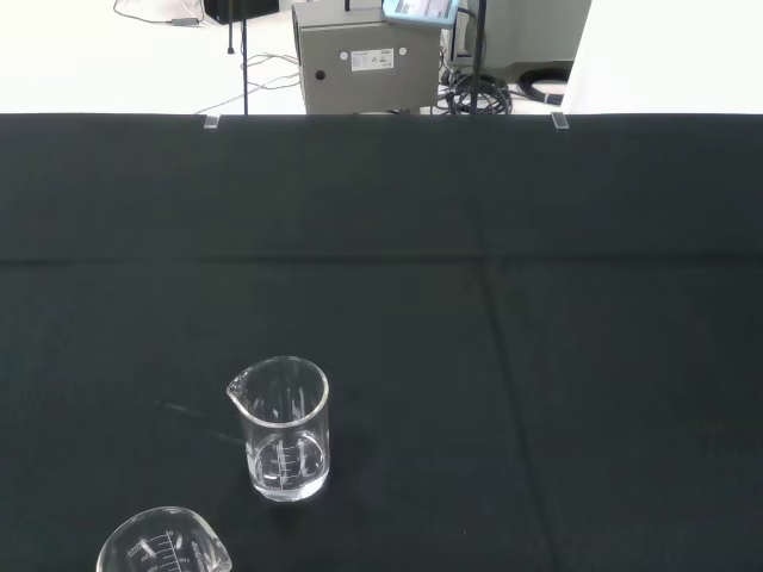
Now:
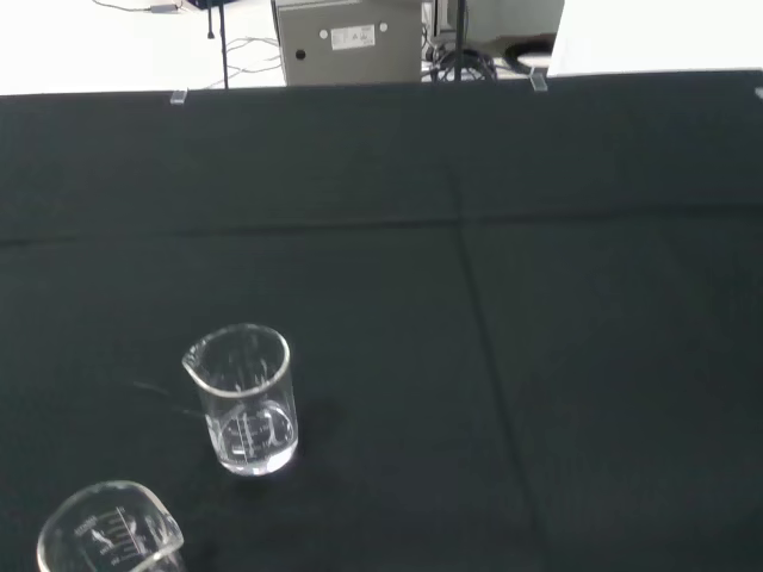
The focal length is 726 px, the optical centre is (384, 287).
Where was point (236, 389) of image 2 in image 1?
[276, 418]
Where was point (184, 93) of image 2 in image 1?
[217, 119]
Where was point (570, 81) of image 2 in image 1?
[591, 120]
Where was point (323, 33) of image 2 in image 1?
[343, 55]
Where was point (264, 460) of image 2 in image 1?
[298, 487]
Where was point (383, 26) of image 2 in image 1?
[402, 50]
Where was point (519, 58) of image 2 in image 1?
[533, 85]
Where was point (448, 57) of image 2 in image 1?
[464, 82]
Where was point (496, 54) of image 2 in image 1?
[511, 79]
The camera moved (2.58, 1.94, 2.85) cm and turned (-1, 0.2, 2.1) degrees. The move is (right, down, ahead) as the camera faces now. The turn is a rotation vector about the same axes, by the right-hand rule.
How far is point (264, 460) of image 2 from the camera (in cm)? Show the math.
Match in image 1: (298, 487)
Lens distortion: small
Corrected for the turn = (298, 487) rotated by (1, -0.2, -2.1) degrees = (303, 477)
Parallax in x = 303 - 264 = 39 px
Pixels from centre = 303 - 384 = -81 px
Depth = (focal length * move right - pixels from centre * move ahead) / parallax = (726 * 2.58 - (-81) * 2.85) / 39 = (1873.08 - (-230.85)) / 39 = 2103.93 / 39 = 53.9 cm
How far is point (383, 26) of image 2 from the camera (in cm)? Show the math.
Match in image 1: (402, 50)
Lens distortion: small
Corrected for the turn = (402, 50) rotated by (1, -0.2, -2.1) degrees = (391, 35)
Parallax in y = 35 - 26 = 9 px, too small to triangulate
Depth ~ 240.8 cm
